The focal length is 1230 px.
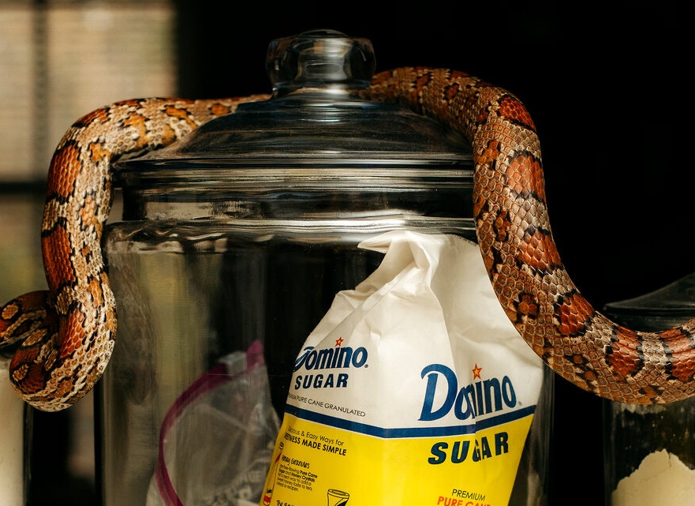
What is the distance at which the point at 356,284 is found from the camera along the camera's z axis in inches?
30.3

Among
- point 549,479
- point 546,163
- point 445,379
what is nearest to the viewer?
point 445,379

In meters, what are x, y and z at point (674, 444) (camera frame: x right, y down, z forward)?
(0.20, 0.12, 0.73)

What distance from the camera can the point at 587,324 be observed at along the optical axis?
2.26 ft

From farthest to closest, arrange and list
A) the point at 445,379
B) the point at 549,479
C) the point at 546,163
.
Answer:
1. the point at 546,163
2. the point at 549,479
3. the point at 445,379

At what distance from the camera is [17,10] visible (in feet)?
3.51

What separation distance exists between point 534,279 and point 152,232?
25cm

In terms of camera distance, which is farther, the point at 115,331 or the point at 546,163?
the point at 546,163

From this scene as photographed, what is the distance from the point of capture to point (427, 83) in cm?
84

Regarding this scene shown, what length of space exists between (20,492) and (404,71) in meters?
0.38

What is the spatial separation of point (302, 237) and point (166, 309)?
0.11 metres

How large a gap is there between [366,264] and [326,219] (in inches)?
1.7

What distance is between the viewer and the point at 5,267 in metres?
1.05

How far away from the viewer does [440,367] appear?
27.0 inches

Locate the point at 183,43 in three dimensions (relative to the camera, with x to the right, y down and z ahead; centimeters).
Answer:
(-14, -17, 104)

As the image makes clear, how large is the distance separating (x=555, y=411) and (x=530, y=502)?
229 millimetres

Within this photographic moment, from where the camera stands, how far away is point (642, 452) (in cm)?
75

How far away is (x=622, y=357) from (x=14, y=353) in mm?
363

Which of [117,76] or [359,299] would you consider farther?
[117,76]

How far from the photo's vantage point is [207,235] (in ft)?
2.54

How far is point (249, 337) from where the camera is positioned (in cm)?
78

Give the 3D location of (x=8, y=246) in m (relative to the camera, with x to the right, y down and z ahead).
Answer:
(-0.29, 0.00, 1.05)

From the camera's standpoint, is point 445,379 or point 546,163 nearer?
point 445,379
